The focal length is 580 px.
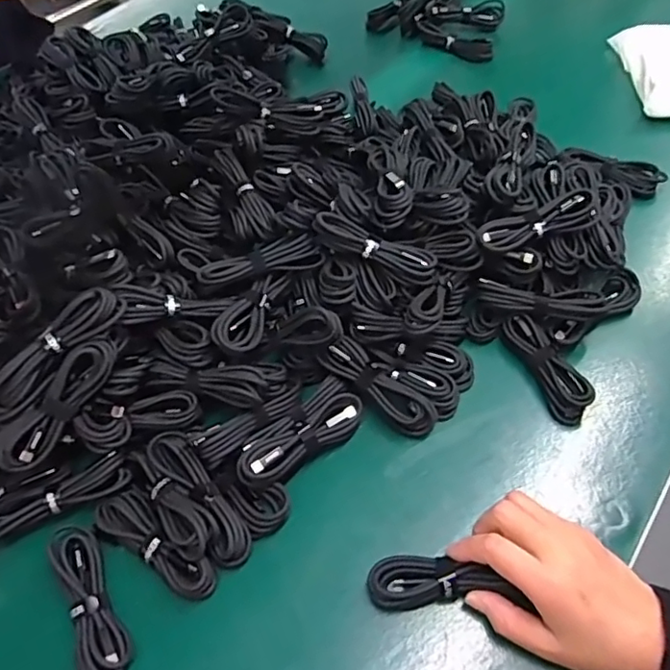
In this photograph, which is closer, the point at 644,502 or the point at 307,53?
the point at 644,502

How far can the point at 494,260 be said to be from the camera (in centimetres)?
51.9

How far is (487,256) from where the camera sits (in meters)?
0.522

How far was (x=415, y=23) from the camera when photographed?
82.4 centimetres

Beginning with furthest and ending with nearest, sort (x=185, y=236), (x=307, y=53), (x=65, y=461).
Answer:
(x=307, y=53) > (x=185, y=236) > (x=65, y=461)

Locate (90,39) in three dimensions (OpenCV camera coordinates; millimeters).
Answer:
(-287, -348, 680)

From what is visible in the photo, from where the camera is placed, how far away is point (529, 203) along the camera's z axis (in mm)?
529

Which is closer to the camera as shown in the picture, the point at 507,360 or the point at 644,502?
the point at 644,502

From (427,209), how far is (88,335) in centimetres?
30.1

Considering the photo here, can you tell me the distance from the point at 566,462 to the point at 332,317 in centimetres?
21.8

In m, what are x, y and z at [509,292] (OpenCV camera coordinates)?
(0.155, -0.038, 0.509)

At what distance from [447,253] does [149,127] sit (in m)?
0.362

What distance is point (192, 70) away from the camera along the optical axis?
0.662m

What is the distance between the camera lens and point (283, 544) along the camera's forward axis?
1.534ft

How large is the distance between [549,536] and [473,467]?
0.329ft

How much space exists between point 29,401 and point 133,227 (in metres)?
0.173

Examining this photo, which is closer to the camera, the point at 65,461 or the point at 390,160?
the point at 65,461

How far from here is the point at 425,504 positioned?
0.464m

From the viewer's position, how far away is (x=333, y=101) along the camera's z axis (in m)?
0.722

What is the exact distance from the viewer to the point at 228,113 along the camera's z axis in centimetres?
61.1

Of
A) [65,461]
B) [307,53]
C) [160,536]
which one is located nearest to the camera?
[160,536]

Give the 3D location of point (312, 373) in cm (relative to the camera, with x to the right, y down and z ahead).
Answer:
(-1.9, 3.3, 51.4)

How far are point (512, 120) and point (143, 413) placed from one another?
19.91 inches
